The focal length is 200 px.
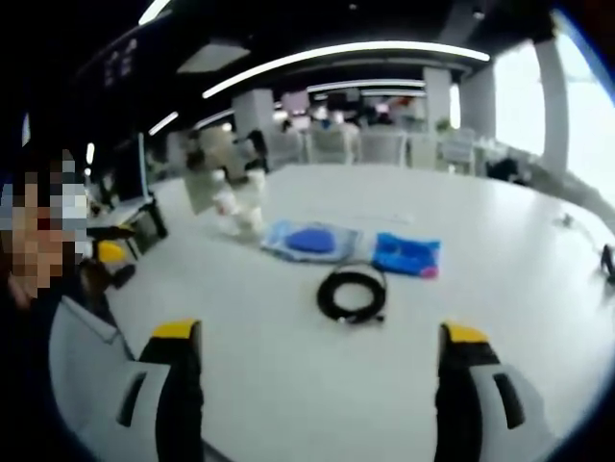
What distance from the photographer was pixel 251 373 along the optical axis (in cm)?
21.2

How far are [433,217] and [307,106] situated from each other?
3.362 m

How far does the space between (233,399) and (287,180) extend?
88.1cm

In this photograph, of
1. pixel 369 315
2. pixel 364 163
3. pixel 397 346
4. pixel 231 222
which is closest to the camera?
pixel 397 346

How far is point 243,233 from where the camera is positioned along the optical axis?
19.35 inches

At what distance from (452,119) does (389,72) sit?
217.1 cm

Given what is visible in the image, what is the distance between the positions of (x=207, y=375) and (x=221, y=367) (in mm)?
27

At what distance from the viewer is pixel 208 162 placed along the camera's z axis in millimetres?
4824

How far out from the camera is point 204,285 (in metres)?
0.367

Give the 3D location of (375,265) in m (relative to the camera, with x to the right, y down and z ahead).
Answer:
(0.108, 0.055, 0.361)

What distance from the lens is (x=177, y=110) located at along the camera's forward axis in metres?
3.941

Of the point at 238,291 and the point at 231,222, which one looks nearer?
the point at 238,291

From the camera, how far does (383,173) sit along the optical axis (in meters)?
0.871

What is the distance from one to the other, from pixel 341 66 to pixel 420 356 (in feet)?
20.584

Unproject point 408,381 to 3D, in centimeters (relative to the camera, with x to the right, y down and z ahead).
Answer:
(11.0, 17.5, 17.9)

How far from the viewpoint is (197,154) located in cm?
465.0

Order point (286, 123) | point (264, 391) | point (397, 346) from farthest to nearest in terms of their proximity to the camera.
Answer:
point (286, 123)
point (397, 346)
point (264, 391)

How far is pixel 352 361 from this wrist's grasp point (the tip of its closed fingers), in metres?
0.142

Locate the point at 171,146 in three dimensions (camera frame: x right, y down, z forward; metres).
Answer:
(-4.007, -2.439, 4.215)

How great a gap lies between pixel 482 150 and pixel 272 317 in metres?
3.326

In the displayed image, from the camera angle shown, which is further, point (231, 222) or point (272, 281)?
point (231, 222)

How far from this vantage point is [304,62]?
387.5cm

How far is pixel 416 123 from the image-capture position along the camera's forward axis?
4626 mm

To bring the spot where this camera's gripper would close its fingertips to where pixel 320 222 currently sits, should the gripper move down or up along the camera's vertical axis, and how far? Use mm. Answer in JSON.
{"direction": "up", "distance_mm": 87}

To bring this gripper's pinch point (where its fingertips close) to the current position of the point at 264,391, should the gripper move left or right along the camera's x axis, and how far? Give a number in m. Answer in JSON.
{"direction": "left", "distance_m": 0.074}

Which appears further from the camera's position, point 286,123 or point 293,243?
point 286,123

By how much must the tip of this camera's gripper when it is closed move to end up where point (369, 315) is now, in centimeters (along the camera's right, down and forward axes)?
(6.3, 5.7, 13.8)
